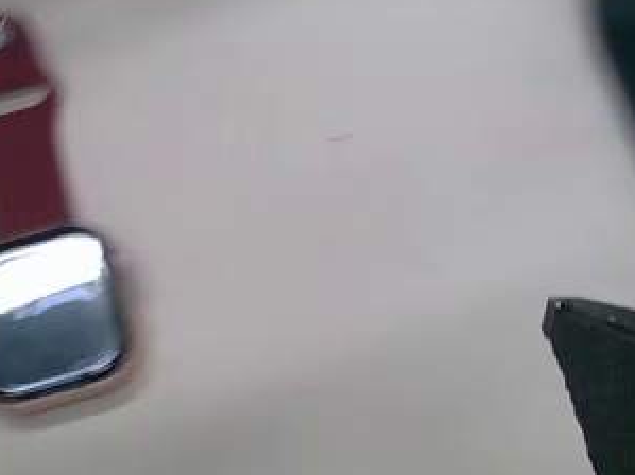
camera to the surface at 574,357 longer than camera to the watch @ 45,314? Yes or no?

No

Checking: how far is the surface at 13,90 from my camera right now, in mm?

221 mm

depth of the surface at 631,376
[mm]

90 mm

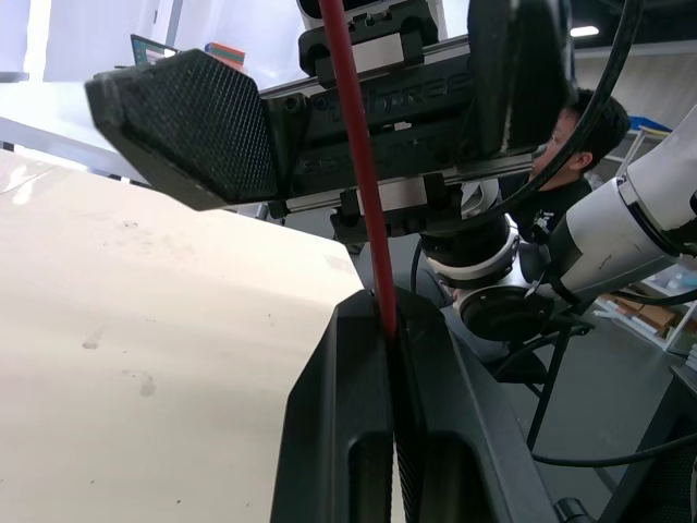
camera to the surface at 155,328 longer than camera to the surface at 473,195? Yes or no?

Yes

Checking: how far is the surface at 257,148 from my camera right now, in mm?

110 mm

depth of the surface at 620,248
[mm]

267 mm

